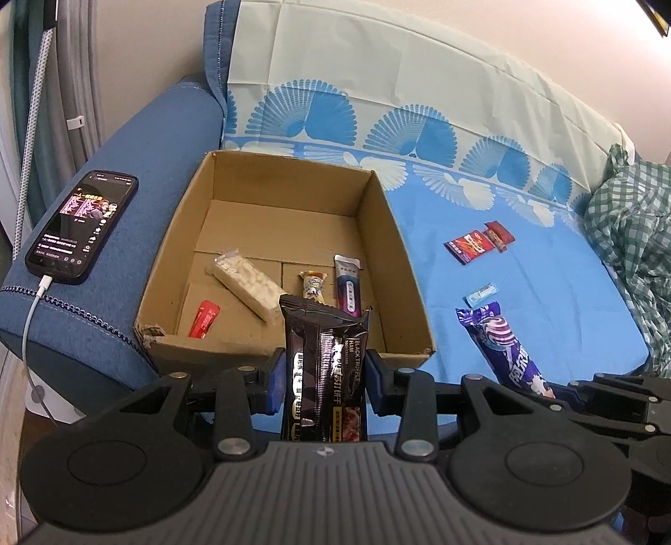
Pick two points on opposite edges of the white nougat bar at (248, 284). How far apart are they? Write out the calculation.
Actual size ≈ 4.6 cm
Opposite edges: (237, 297), (261, 271)
Apparent size = √((261 - 237)² + (297 - 271)²) = 35 px
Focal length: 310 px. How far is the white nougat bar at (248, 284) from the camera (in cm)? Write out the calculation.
Distance from the camera = focal length × actual size / apparent size = 310 × 4.6 / 35 = 40.7 cm
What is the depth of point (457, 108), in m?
0.710
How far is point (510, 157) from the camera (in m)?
0.806
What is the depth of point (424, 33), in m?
0.574
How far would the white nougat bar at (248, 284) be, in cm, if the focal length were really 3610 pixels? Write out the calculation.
Distance from the camera = focal length × actual size / apparent size = 3610 × 4.6 / 35 = 474.5 cm
